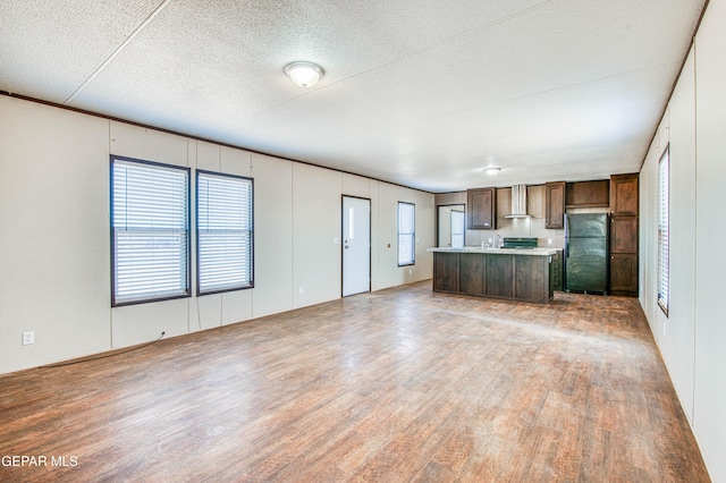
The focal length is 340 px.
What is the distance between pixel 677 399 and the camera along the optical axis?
2.61 m

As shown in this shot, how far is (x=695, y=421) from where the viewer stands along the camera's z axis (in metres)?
2.10

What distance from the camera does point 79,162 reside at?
3.56 m

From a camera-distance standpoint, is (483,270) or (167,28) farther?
(483,270)

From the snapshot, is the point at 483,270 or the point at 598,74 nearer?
the point at 598,74

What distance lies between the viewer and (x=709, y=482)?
174 cm

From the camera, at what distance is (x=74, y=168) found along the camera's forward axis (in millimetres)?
3520

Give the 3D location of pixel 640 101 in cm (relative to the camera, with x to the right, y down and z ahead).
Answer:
(260, -132, 323)

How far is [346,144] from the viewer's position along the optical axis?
484cm

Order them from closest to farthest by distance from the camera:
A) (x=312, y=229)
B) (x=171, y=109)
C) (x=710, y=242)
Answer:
1. (x=710, y=242)
2. (x=171, y=109)
3. (x=312, y=229)

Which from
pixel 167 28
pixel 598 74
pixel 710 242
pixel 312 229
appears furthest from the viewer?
pixel 312 229

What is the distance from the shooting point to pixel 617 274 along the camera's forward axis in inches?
274

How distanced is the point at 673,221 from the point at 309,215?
15.8 ft

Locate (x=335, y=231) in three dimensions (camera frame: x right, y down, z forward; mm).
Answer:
(-537, -186, 6648)

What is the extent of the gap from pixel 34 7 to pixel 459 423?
11.9 ft

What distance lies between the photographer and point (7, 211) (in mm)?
3125

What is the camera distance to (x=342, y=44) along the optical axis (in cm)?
229

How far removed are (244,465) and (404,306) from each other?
173 inches

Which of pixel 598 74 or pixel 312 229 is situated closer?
pixel 598 74

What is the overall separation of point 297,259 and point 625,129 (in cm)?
490

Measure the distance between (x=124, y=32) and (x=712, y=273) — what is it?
366 cm

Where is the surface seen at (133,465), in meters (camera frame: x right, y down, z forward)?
(-1.27, 1.24, 1.91)

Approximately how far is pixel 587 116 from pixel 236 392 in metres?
4.33
